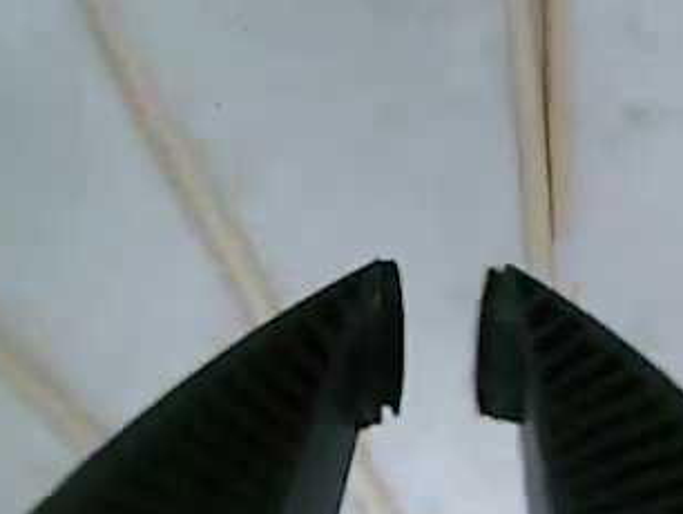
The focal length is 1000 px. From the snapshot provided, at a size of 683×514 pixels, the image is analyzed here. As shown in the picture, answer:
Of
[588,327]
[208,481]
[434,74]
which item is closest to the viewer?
[208,481]

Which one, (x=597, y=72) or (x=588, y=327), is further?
(x=597, y=72)

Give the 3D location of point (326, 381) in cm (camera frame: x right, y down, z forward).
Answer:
(-0.1, 1.4, 11.4)

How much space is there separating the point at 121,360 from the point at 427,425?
0.216 feet

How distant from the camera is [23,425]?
0.722 ft

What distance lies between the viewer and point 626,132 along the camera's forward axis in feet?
0.707

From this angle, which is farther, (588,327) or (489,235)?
(489,235)

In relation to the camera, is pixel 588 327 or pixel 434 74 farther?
pixel 434 74

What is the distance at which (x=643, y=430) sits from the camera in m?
0.101

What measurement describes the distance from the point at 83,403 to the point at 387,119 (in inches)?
3.39

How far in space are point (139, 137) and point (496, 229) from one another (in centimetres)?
7.8

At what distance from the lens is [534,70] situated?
0.214 meters

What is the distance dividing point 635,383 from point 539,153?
11.4cm

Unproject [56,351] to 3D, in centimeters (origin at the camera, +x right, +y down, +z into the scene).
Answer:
(-5.8, 1.9, 21.9)

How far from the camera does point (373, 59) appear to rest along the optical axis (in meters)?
0.214

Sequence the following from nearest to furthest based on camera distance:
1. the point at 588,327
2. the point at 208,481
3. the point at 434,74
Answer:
the point at 208,481 < the point at 588,327 < the point at 434,74

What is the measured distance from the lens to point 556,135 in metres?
0.216

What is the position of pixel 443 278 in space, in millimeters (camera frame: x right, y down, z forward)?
(22, 5, 218)

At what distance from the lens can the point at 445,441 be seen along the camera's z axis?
0.222m

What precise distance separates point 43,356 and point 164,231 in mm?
35

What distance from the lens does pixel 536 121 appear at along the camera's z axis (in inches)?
8.48

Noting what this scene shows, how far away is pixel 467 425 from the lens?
222 mm

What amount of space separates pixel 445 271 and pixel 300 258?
31mm
